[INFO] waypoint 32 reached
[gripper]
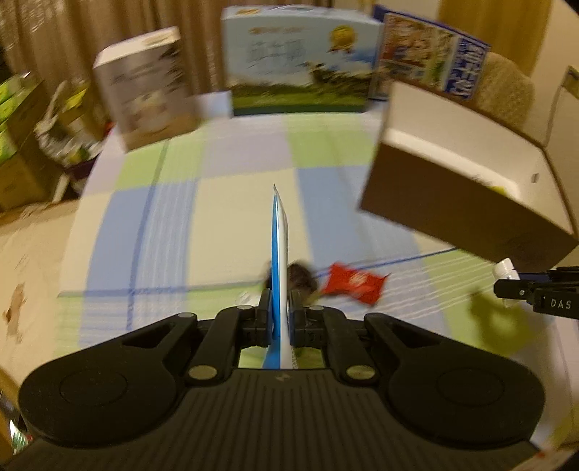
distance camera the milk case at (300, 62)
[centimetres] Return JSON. {"answer_cm": 40.5}
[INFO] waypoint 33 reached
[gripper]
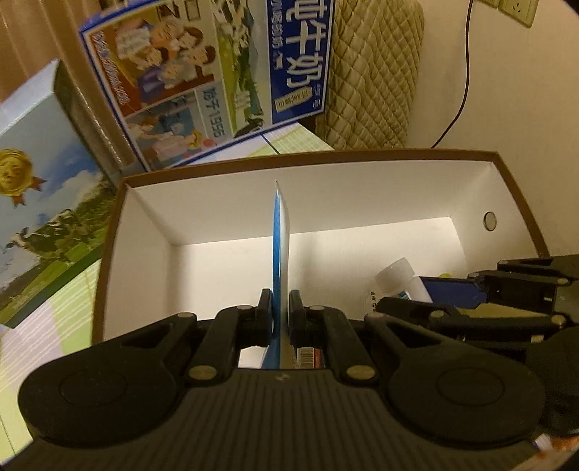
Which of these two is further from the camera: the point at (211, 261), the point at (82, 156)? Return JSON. {"answer": "point at (211, 261)"}
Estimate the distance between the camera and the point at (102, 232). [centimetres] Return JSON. {"answer_cm": 25.3}
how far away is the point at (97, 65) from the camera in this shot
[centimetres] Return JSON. {"answer_cm": 17.5}
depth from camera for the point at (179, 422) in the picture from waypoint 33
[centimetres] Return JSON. {"answer_cm": 4.2}
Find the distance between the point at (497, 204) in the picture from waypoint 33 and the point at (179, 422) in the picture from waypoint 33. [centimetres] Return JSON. {"answer_cm": 29.2}
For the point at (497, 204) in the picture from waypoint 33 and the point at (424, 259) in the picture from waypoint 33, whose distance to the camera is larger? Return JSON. {"answer": "point at (424, 259) in the picture from waypoint 33"}
